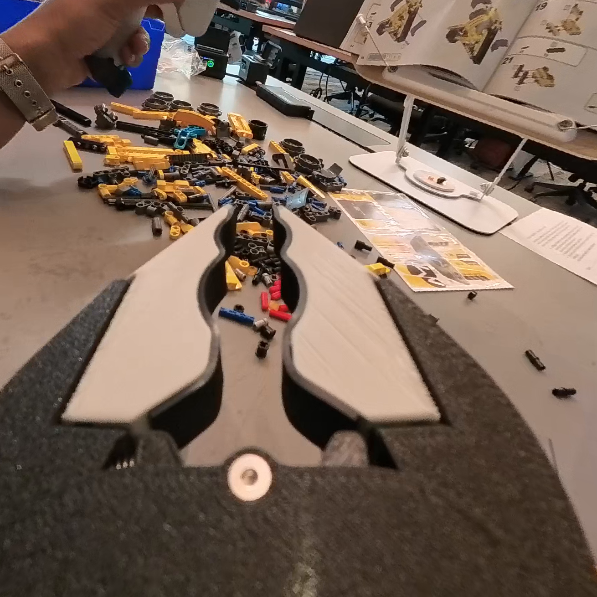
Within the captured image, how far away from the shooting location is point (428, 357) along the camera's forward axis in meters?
0.081

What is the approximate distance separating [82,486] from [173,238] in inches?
9.89

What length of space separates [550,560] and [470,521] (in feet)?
0.037

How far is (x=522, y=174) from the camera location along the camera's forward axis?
149.89 inches

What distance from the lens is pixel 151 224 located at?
0.944 ft

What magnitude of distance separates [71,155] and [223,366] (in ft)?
0.860

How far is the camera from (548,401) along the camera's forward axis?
11.06 inches

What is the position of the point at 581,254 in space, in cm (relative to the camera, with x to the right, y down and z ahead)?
(35.9, -6.3, 51.2)

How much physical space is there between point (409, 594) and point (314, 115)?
78.2 centimetres

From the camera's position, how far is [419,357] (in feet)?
0.265

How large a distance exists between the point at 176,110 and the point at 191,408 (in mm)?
537

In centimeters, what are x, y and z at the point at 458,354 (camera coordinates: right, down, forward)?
(3.2, 1.1, 8.2)

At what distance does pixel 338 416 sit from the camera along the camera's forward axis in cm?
7.2

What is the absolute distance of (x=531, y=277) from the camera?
421 mm

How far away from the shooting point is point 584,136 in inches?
15.38

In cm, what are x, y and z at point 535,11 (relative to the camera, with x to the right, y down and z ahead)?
(25.0, -30.6, 37.9)

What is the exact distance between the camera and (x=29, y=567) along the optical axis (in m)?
0.046
